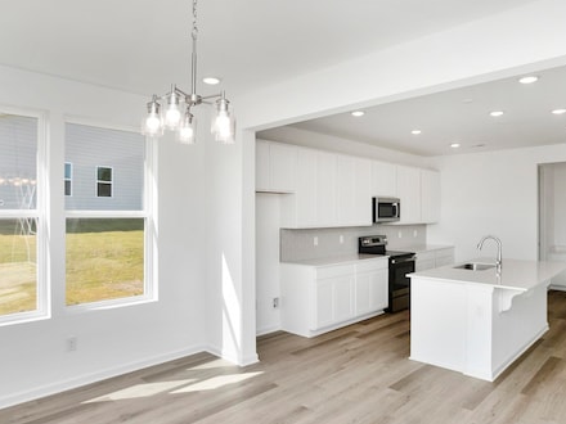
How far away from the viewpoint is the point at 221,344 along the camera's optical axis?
444cm

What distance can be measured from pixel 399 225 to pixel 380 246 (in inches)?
43.4

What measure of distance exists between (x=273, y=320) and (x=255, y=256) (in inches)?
41.7

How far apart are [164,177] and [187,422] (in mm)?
2198

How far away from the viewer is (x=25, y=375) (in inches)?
139

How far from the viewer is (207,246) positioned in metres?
4.60

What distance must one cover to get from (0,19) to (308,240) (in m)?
4.00

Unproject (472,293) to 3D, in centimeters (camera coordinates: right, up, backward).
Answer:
(171, -73, -386)

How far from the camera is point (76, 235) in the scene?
3.90m

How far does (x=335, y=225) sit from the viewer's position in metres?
5.74

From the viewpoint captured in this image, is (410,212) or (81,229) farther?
(410,212)

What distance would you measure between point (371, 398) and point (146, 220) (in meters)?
2.59

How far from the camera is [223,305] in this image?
4435mm

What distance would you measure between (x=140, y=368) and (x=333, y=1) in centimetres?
353

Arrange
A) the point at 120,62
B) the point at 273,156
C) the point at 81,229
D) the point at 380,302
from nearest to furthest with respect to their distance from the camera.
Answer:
the point at 120,62
the point at 81,229
the point at 273,156
the point at 380,302

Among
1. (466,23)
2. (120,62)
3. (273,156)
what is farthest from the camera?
(273,156)

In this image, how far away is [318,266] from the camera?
5.06m

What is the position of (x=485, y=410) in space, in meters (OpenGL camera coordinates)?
(1.49, -1.46, -3.18)

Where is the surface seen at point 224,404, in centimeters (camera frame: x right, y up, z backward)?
(-44, -146, -339)

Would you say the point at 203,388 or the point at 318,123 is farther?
the point at 318,123

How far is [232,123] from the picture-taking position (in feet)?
7.22

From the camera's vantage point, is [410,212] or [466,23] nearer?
[466,23]

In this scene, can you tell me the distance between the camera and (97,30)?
272 centimetres
